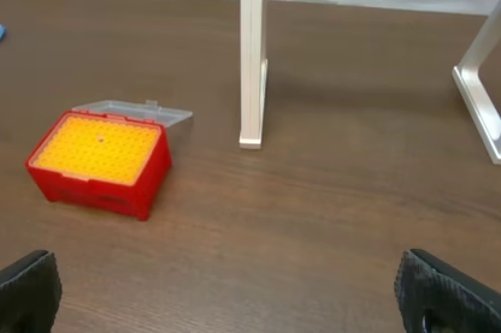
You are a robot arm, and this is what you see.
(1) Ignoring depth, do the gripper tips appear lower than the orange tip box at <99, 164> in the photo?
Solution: yes
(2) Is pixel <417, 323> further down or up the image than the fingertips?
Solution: down
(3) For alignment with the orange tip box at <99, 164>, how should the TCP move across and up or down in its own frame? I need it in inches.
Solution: left: 5.1, then down: 5.3
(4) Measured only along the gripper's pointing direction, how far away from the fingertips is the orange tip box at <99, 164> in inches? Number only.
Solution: 9.9
